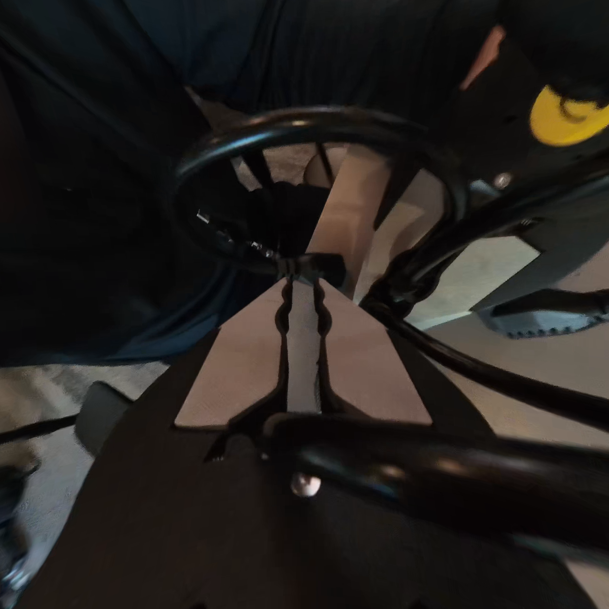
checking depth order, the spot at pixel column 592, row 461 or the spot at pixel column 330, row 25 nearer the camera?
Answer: The spot at pixel column 592, row 461.
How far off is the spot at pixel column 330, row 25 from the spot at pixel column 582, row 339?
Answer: About 0.307 meters.
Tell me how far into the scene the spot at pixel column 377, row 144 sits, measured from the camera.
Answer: About 0.078 meters.
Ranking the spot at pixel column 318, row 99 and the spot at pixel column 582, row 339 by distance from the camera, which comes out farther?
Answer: The spot at pixel column 318, row 99.
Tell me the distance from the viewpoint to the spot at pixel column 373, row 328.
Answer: About 0.097 meters.
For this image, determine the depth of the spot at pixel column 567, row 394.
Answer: About 0.069 meters.
